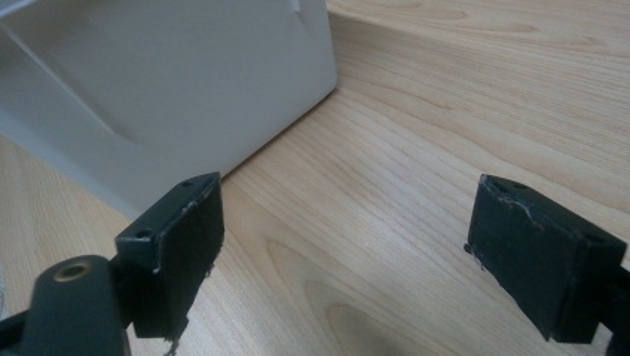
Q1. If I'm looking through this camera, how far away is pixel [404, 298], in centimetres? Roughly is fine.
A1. About 13 centimetres.

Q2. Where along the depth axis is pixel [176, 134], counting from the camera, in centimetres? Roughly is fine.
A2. Pixel [176, 134] sits about 15 centimetres away.

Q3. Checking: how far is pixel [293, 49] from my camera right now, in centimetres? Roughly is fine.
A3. Approximately 17 centimetres.

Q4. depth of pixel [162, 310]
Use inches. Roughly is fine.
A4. Looks like 3 inches.

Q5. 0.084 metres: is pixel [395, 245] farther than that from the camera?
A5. yes

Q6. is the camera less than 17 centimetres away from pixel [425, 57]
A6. no

